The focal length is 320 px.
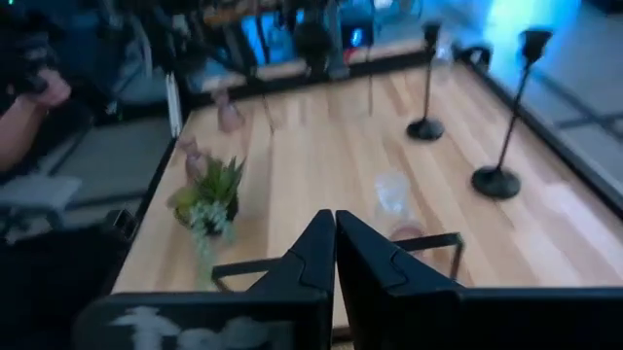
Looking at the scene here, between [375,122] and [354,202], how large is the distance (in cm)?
20.0

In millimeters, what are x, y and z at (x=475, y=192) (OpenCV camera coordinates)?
(260, 25, 492)

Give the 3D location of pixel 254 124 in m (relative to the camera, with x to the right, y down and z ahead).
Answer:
(-0.129, -0.122, 0.757)

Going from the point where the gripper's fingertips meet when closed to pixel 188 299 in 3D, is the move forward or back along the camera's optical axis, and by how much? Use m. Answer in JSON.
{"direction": "back", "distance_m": 0.075}

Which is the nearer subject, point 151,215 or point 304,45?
point 151,215

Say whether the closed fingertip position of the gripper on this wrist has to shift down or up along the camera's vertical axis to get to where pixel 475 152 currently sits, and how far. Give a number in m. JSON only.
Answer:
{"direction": "up", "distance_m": 0.061}

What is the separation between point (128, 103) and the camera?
2.952 feet

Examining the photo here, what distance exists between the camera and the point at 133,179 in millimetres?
2115

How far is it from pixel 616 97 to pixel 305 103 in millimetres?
2152

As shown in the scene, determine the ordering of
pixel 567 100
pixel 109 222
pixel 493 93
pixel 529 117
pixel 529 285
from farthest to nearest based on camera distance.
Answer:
pixel 567 100 → pixel 493 93 → pixel 529 117 → pixel 109 222 → pixel 529 285

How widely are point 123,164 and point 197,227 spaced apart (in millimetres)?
2164

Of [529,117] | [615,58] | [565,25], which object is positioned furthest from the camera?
[565,25]

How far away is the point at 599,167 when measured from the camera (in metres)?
0.470

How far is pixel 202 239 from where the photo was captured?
47.4 centimetres

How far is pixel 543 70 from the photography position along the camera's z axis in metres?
2.219

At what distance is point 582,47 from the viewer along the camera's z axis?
2351 mm

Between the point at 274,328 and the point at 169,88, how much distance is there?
0.865m

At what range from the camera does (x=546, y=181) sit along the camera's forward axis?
0.483 m

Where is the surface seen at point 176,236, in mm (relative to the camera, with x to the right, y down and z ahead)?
(-223, 103, 533)

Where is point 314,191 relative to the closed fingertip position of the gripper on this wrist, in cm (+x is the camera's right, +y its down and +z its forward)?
(-0.1, 0.5, 38.7)

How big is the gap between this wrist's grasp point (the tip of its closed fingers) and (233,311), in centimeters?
7.8

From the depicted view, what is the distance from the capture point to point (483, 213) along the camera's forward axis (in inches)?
18.16

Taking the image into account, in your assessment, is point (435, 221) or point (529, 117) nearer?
point (435, 221)

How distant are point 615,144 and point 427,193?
1.786 m

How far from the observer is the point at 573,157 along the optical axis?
491mm

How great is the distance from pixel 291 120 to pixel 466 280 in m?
0.496

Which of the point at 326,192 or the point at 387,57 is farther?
the point at 387,57
